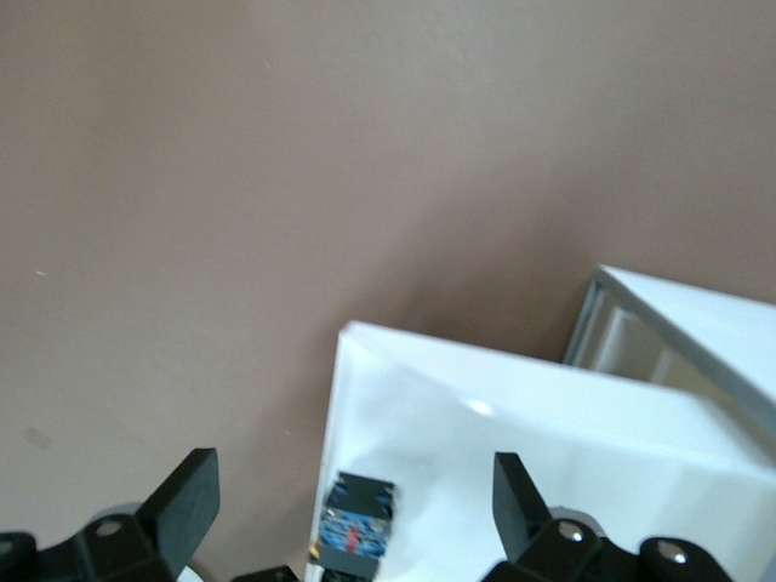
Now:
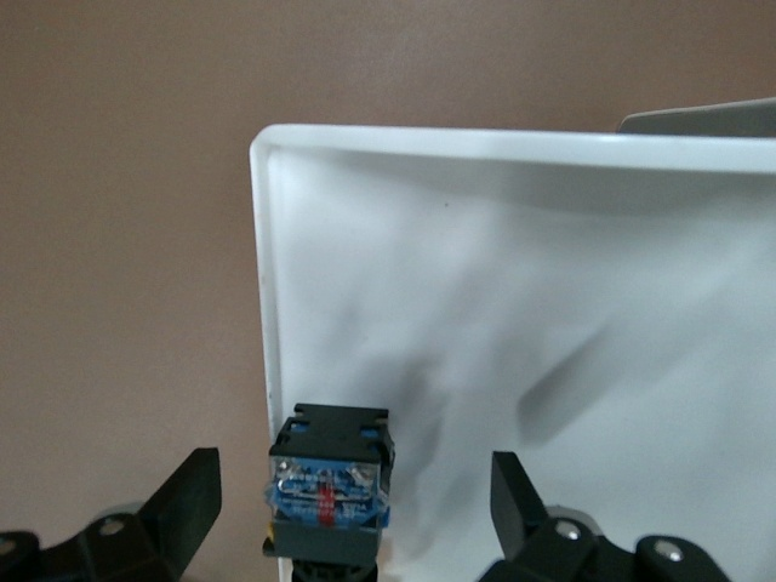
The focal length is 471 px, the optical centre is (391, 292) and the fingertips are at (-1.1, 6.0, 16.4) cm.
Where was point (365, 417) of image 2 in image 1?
[381, 487]
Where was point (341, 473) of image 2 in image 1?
[363, 522]
